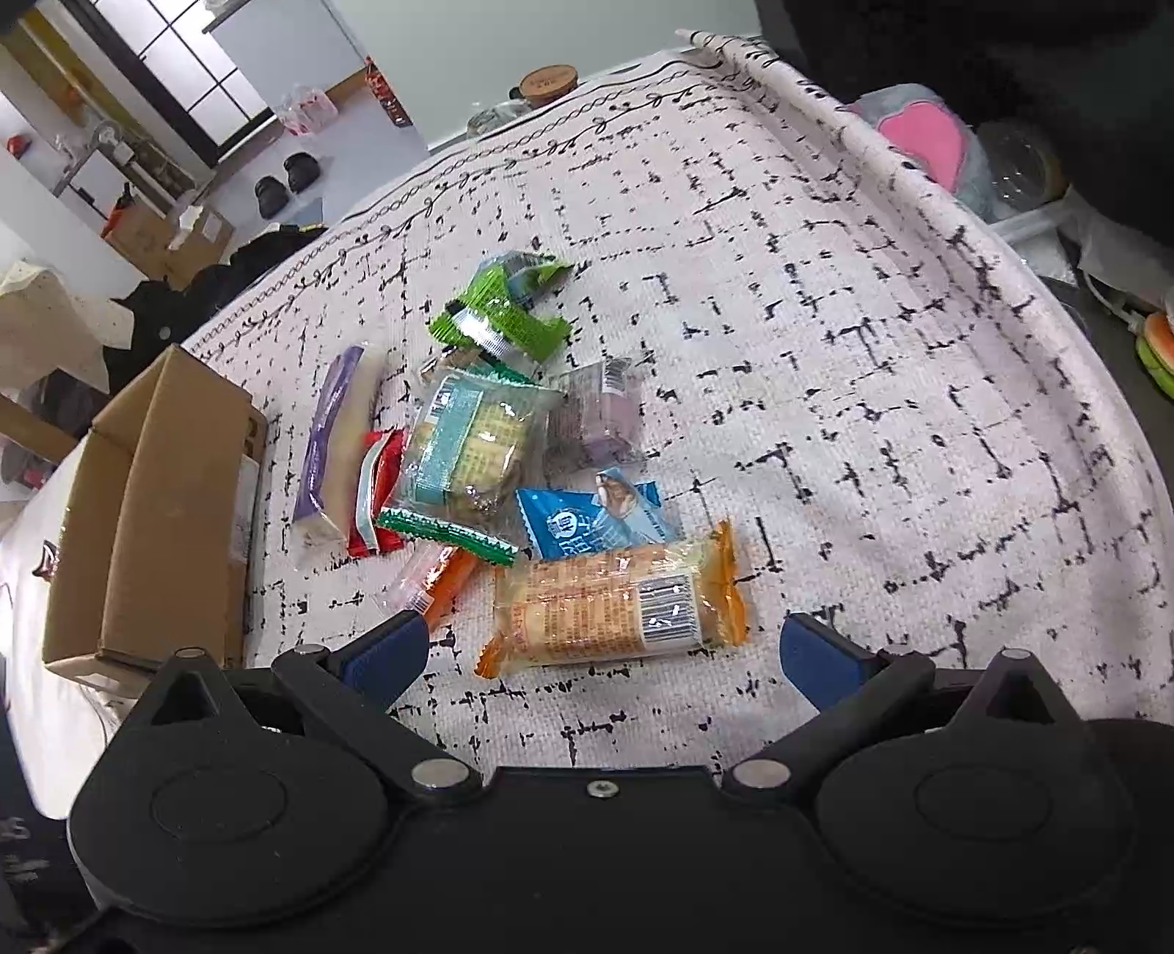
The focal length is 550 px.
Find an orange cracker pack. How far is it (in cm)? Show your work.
Location: (617, 599)
Edges: (595, 553), (613, 659)
Apparent size = √((613 - 595)² + (659 - 553)²) = 108 px
True size ≈ 3.8 cm
Depth = focal length × true size / apparent size = 550 × 3.8 / 108 = 19.4 cm
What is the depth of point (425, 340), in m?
0.304
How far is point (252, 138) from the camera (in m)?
2.066
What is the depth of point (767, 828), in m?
0.047
